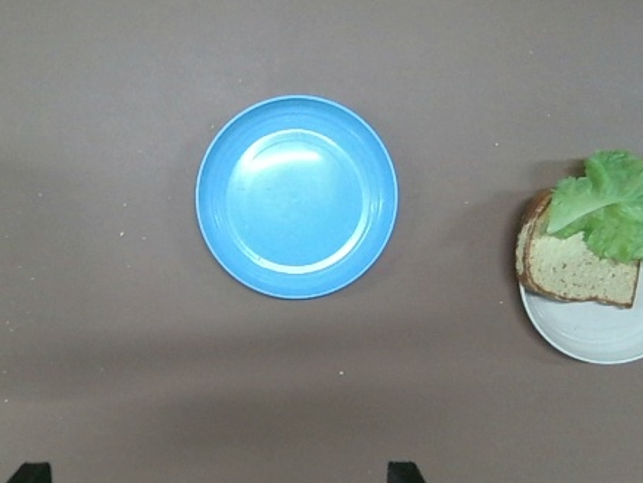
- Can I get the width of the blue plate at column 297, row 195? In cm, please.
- ~20 cm
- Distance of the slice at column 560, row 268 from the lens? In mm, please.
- ~559 mm
